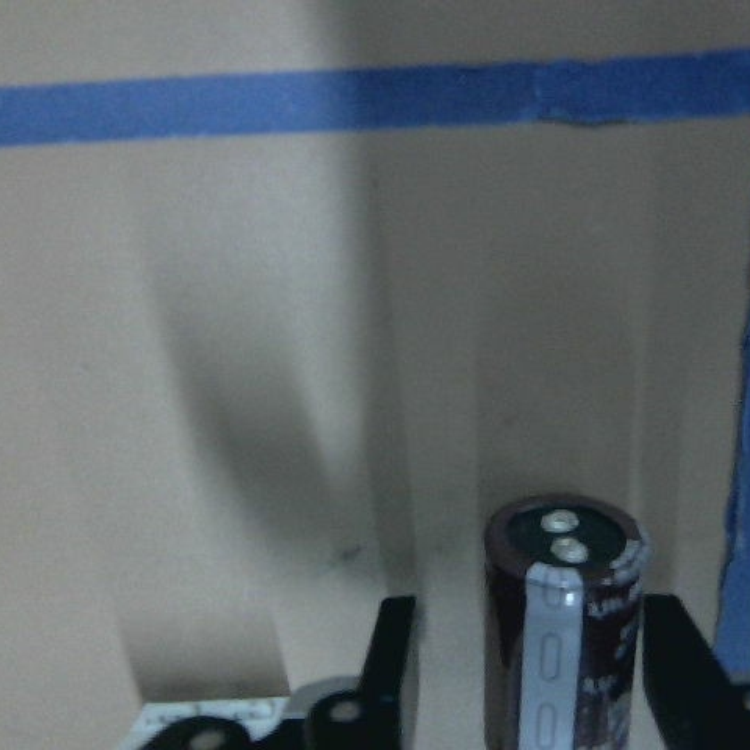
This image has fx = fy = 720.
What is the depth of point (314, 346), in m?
0.139
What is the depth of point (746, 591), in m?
0.157
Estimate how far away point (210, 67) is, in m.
0.122
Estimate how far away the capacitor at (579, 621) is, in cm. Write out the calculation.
Physical size ≈ 2.8 cm
Endpoints: (486, 621), (639, 621)
Apparent size = 639 - 486 = 153 px
Depth = focal length · physical size / apparent size = 720 · 2.8 / 153 = 13.2 cm
